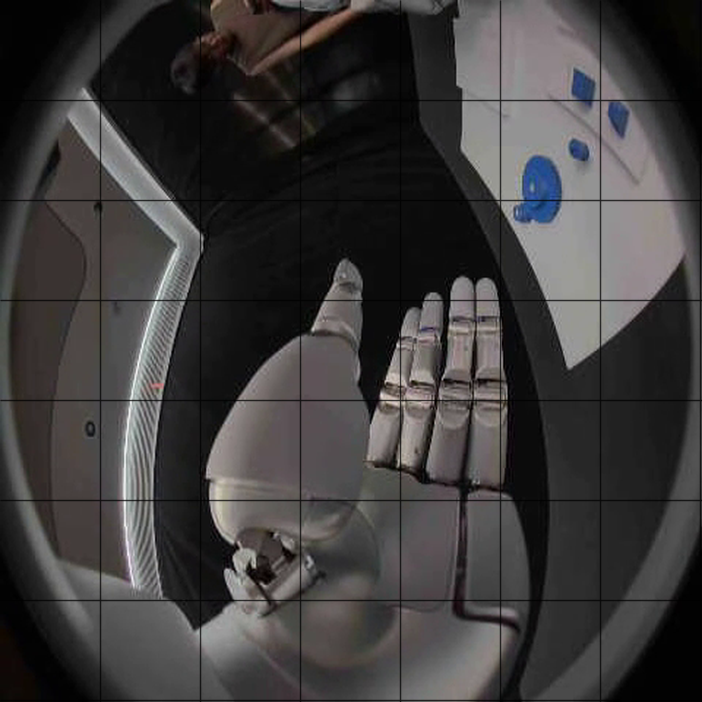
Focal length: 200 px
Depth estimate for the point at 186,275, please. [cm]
105.7 cm

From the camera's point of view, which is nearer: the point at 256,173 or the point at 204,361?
the point at 204,361

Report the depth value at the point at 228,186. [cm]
97.9 cm

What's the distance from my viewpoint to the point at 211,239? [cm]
115.2 cm

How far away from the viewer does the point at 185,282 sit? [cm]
104.5 cm

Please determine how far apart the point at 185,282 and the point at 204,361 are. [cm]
68.1 cm

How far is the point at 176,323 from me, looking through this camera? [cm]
97.6 cm

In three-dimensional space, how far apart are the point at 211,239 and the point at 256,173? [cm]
52.9 cm

